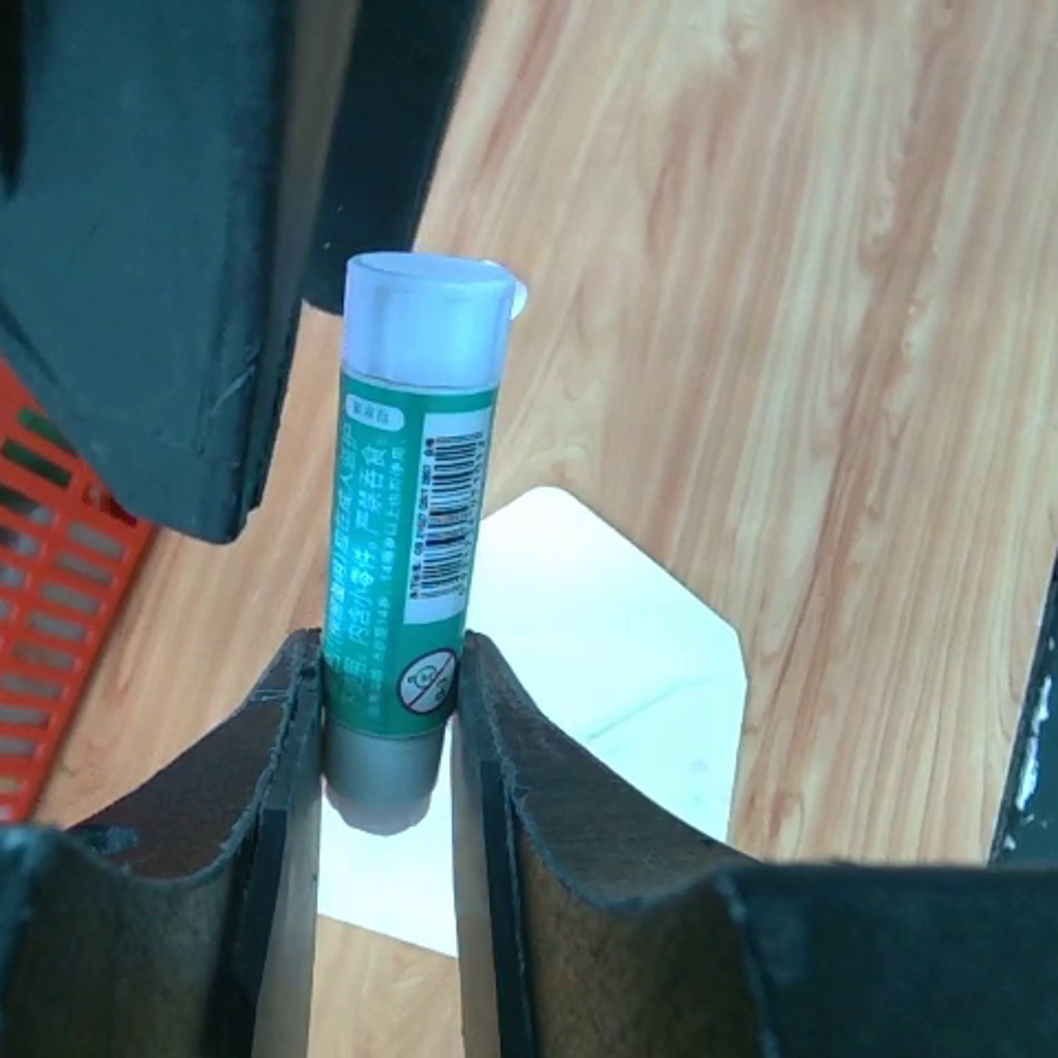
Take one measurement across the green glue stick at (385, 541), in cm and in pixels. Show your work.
True size ≈ 1.8 cm
Opposite edges: (331, 537), (473, 548)
Apparent size = √((473 - 331)² + (548 - 537)²) = 142 px
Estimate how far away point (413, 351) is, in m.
0.107
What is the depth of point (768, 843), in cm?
30.6
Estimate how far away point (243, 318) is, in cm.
7.7
